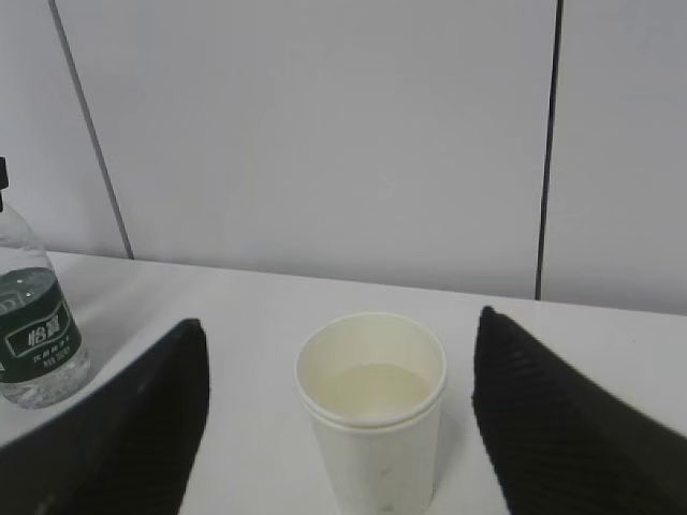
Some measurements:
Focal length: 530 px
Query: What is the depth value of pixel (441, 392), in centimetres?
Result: 23.7 cm.
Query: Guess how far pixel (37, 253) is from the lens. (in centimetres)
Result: 36.1 cm.
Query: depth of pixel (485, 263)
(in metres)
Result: 0.439 m.
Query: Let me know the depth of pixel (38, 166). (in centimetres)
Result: 55.3 cm.
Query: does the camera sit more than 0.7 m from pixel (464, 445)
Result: No.
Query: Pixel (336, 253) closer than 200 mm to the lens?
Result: No.
